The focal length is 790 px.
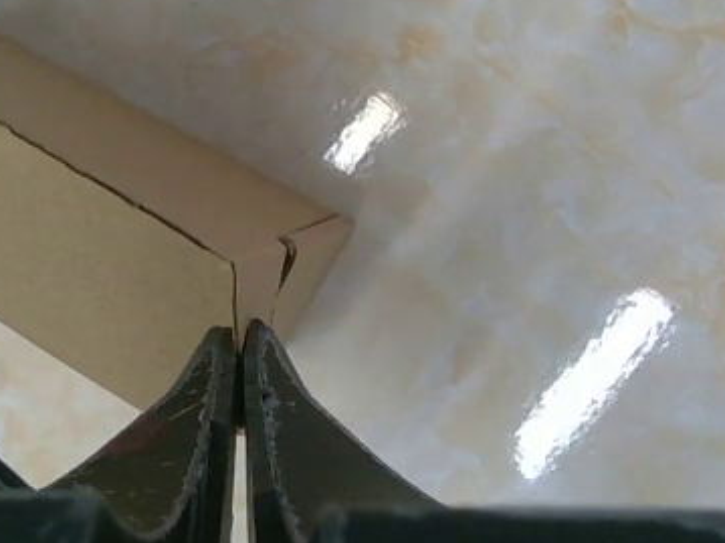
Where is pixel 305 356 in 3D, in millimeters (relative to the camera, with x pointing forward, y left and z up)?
(265, 19, -28)

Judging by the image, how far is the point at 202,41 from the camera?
0.839ft

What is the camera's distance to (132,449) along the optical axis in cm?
8.7

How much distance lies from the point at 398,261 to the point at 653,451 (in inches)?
3.81

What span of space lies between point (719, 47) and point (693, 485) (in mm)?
132

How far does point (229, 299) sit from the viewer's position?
163mm

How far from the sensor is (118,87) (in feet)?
0.855

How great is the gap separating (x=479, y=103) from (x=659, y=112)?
0.170 ft

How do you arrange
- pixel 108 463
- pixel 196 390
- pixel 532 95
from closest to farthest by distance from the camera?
pixel 108 463 → pixel 196 390 → pixel 532 95

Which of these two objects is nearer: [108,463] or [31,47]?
[108,463]

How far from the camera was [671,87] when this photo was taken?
243mm

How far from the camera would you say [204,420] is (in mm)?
97

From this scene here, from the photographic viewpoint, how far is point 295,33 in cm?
25.2

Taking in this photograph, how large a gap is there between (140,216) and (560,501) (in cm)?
16.9

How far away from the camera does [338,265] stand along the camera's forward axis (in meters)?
0.261

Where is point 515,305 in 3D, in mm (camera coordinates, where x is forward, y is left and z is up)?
(256, -47, -10)

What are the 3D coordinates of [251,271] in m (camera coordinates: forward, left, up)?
(0.171, 0.024, 0.000)

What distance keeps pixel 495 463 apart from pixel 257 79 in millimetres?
146

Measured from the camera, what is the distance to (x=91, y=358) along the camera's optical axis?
0.178 metres

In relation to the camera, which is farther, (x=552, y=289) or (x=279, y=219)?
(x=552, y=289)

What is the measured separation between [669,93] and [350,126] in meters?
0.095

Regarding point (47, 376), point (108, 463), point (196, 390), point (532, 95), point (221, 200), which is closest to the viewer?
point (108, 463)
